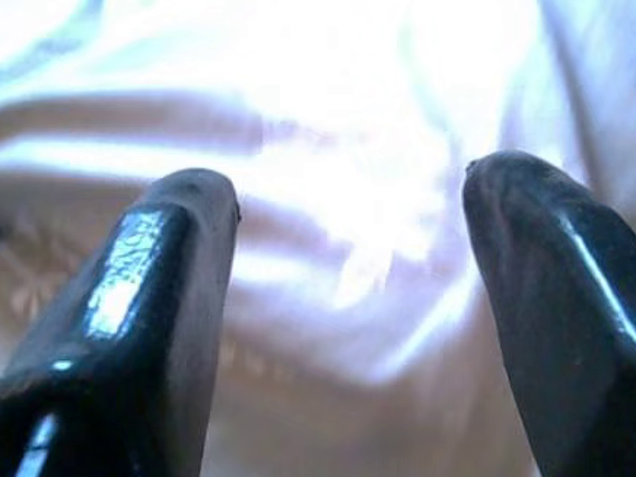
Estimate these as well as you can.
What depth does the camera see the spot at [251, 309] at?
It's about 23.1 centimetres away.
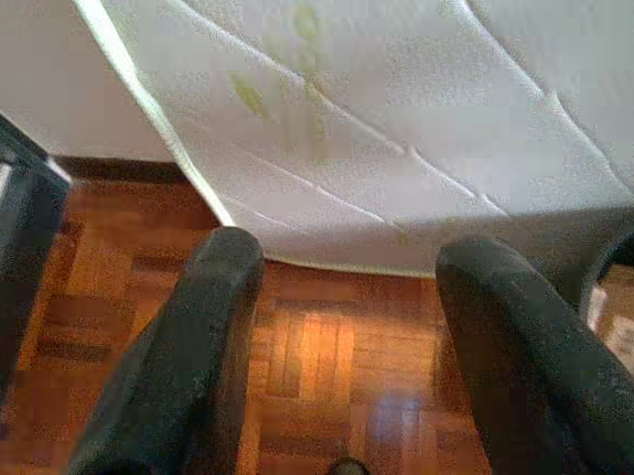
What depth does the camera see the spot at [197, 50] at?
It's about 26.5 centimetres away.
